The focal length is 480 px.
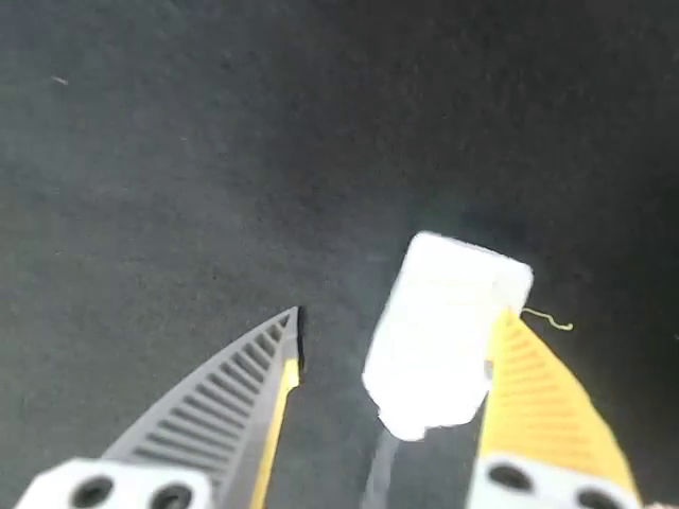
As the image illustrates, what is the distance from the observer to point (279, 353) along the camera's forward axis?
0.372 feet

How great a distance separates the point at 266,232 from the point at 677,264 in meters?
0.130

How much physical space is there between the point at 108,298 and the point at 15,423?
0.320 ft

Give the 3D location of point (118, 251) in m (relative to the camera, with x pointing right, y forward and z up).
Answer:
(-0.089, 0.195, 0.002)

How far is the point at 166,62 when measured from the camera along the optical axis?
0.171 metres

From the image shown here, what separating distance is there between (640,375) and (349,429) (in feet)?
0.328

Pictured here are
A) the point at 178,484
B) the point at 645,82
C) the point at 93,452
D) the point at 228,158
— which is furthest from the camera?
the point at 93,452

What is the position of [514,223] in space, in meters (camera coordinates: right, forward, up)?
(0.055, 0.150, 0.011)

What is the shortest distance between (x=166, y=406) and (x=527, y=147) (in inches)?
4.74

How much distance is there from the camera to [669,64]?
0.425ft

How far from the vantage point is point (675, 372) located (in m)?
0.147

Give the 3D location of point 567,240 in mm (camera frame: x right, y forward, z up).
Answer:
(70, 147, 5)

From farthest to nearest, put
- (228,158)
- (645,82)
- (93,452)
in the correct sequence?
(93,452), (228,158), (645,82)

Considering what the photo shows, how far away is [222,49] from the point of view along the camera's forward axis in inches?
6.44

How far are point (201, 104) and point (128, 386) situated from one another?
125 mm

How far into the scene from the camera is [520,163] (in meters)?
0.146

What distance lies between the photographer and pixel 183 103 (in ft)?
0.565

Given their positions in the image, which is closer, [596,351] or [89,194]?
[596,351]

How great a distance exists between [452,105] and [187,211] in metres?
0.103

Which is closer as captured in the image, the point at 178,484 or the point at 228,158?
the point at 178,484

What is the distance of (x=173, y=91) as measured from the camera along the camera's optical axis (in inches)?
6.78

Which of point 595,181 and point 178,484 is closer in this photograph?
point 178,484

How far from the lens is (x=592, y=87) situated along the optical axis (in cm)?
13.6
